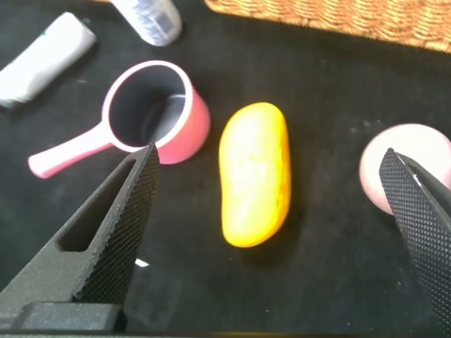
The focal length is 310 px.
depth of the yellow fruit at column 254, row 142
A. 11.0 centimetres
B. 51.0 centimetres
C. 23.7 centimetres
C. 23.7 centimetres

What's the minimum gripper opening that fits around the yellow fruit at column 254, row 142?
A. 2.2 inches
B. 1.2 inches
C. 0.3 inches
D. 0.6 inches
A. 2.2 inches

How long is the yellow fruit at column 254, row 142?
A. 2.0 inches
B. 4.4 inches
B. 4.4 inches

